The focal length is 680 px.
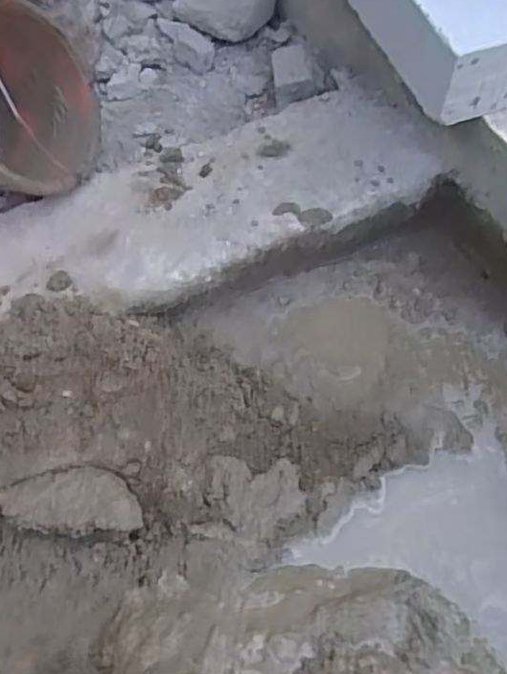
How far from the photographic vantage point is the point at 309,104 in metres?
0.97

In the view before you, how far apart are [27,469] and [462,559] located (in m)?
0.48

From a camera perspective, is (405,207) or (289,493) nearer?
(289,493)

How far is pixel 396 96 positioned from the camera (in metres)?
0.94

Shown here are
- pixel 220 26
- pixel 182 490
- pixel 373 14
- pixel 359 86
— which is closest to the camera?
pixel 182 490

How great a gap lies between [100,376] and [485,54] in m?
0.52

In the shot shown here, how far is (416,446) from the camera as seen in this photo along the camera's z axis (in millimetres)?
777

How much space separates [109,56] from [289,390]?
65.1 cm

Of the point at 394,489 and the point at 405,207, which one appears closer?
the point at 394,489

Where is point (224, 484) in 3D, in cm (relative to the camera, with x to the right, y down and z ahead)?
(-3.2, 16.0, 74.4)

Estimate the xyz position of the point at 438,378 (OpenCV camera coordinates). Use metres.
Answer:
(0.220, 0.049, 0.828)

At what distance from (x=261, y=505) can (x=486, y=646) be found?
0.26 meters

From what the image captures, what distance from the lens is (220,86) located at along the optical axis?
1052 mm

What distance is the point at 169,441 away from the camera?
0.74 m

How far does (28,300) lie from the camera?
0.77 metres

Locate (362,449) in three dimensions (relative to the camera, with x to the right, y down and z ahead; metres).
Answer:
(0.119, 0.123, 0.761)

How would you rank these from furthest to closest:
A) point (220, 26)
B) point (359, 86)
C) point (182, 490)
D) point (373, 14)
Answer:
point (220, 26) → point (359, 86) → point (373, 14) → point (182, 490)

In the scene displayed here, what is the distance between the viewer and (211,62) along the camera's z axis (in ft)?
3.51

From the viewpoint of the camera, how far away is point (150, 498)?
752 mm

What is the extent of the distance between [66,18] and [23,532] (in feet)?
2.71

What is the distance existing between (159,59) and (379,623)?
34.46 inches

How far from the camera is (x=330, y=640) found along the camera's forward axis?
0.67m

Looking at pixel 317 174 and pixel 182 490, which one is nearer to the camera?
pixel 182 490
